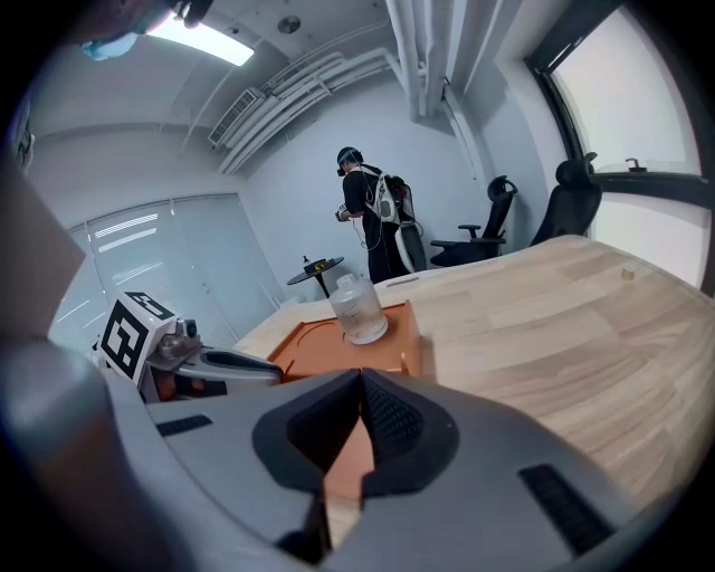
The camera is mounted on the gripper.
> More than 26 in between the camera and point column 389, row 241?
Yes
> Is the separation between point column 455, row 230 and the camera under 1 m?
No
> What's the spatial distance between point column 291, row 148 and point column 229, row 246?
Approx. 1629 mm
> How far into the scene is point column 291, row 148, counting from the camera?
Approx. 1887 mm
